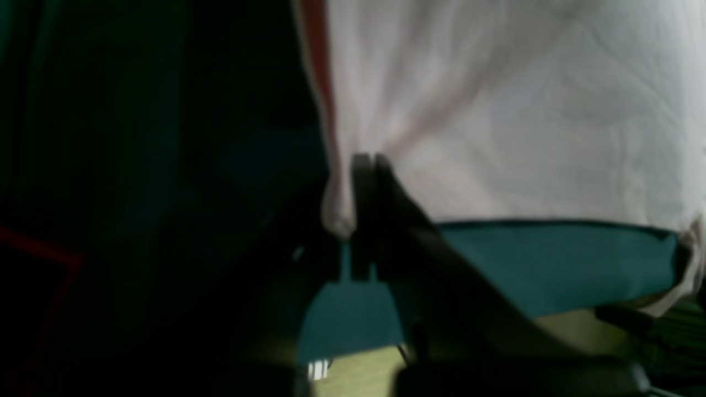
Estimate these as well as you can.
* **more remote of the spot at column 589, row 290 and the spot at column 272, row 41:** the spot at column 589, row 290
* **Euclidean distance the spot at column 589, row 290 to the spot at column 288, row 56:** 26.1 cm
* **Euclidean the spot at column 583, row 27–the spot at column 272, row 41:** 21.7 cm
